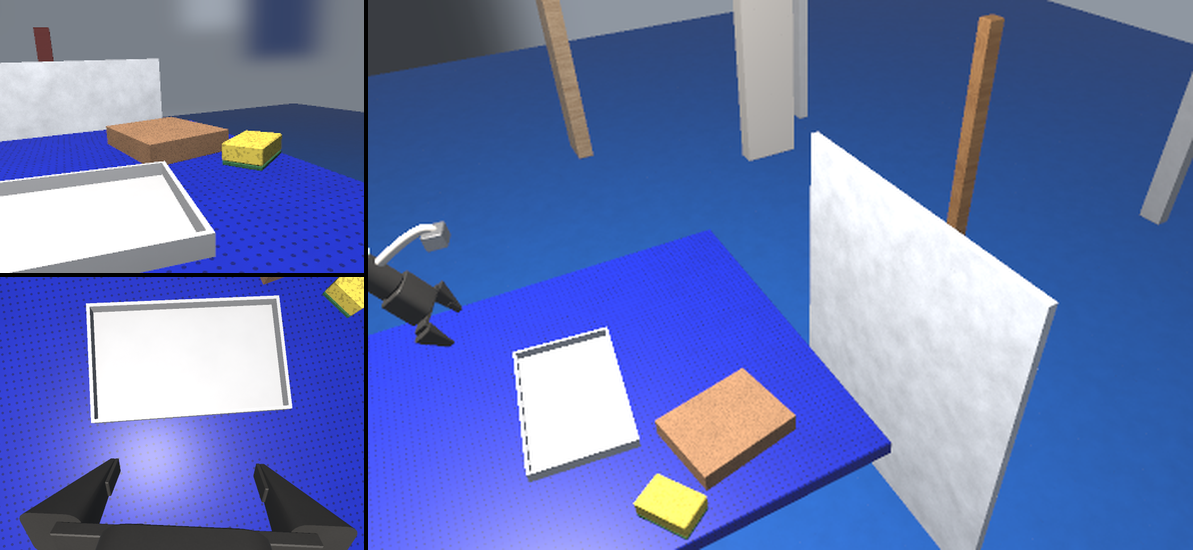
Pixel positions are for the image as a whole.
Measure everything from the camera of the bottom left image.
Operator: Compute the lateral displacement of the tray from the center of the fingertips. Use cm. Just the number. Positive means right.
Robot: -0.6
Operator: Compute the lateral displacement of the sponge located at (x=346, y=294) from the center of the fingertips. Use cm. Just the number. Use signs: + is right.
Robot: 23.6
Operator: How far should the fingers shift up or down, in the wrist frame, to be in line with the tray (cm)? Just the number. Positive means down.
Robot: -0.1
